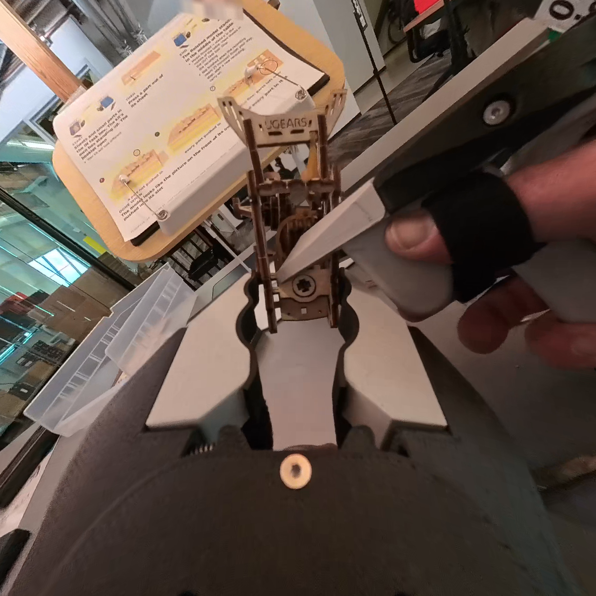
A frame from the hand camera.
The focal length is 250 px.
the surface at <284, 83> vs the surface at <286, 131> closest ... the surface at <286, 131>
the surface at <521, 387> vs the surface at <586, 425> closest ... the surface at <586, 425>
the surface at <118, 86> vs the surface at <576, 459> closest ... the surface at <576, 459>
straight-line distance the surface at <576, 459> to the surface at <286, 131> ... 198 mm
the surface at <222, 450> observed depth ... 55 mm
